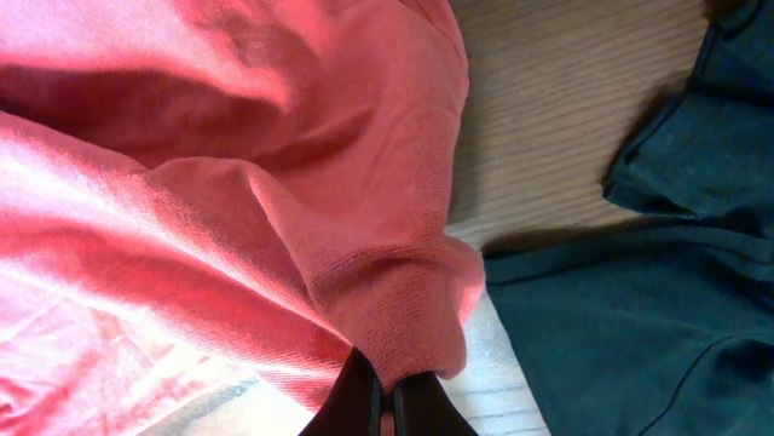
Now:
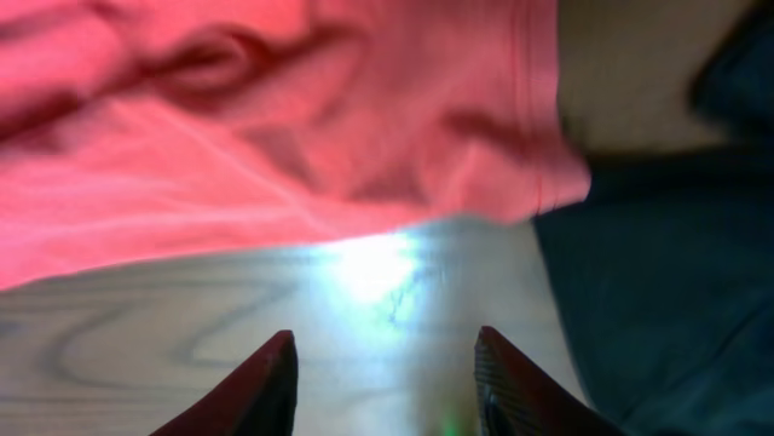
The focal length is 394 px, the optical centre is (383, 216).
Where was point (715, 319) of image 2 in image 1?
[659, 374]
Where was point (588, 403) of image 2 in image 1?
out of view
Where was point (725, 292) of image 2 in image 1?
[662, 350]
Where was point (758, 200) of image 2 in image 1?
[669, 271]
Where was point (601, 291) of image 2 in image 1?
[557, 355]
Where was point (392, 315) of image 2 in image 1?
hidden
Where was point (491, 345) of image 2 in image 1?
on the gripper
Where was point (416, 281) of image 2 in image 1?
hidden
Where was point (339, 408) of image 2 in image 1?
out of view
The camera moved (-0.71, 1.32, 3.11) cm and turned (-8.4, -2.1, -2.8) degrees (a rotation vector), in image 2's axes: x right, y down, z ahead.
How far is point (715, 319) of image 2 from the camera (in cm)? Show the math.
Match in image 1: (659, 374)
Lens distortion: small
With the camera's turn undone = (659, 374) rotated by (8.4, 2.1, 2.8) degrees = (660, 326)
Shift in x = 660 - 715 = -55 px
Pixels from centre = 660 - 383 = 277 px
Depth = (focal length * move right - pixels from centre * move ahead) / shift = (394 * (-0.71) - 277 * 3.11) / (-55) = (-279.74 - 861.47) / (-55) = -1141.21 / (-55) = 20.7 cm
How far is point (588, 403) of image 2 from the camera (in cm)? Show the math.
Match in image 1: out of view, so can't triangulate
Depth by eye ≈ 25.1 cm
